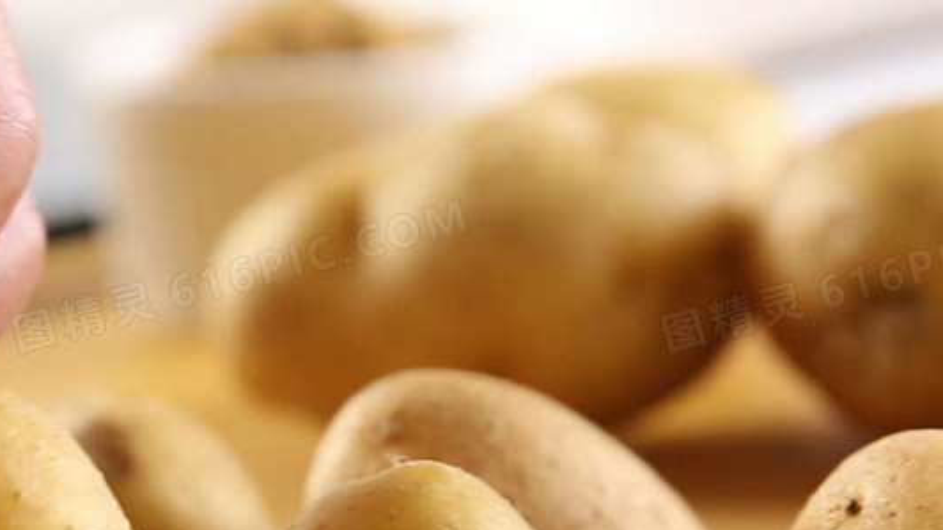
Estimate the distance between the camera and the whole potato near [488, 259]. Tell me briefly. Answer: About 0.514 m from the camera.
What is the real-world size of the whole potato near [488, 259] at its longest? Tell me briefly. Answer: My estimate is 0.087 m.
